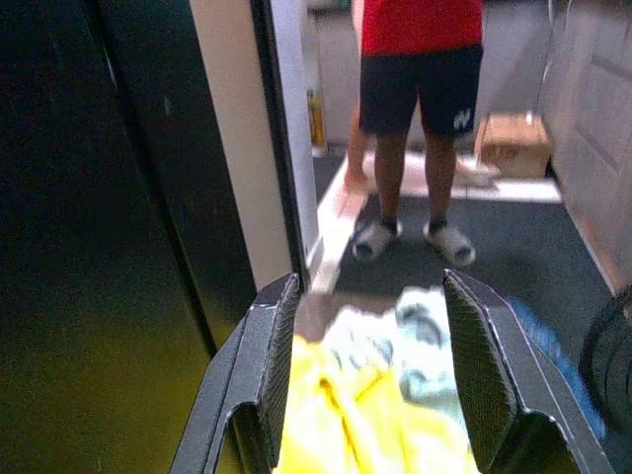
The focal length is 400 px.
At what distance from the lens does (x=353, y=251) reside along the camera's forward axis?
1496 mm

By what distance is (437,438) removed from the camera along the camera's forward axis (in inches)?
10.97

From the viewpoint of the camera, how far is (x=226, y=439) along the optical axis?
0.213ft

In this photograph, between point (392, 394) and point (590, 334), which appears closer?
point (392, 394)

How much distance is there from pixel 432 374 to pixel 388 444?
0.059m

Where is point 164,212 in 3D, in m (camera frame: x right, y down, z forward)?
(-0.113, -0.018, 0.293)

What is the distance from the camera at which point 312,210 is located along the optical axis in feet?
4.450

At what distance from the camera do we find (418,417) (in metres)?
0.295

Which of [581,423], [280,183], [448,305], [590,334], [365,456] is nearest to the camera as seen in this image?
[581,423]

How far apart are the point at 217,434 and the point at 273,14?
106.4 cm

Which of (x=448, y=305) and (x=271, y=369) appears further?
(x=448, y=305)

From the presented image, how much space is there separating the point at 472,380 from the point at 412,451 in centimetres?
22.3

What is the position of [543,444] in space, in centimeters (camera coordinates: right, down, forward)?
(3.7, 3.4, 6.5)

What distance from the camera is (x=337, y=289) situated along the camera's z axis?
1.335 meters

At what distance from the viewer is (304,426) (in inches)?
13.27

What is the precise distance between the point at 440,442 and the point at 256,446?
0.249 m

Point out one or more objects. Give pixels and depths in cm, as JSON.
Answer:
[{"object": "yellow garment", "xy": [364, 415], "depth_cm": 31.3}]

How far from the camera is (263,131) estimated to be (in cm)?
101.1
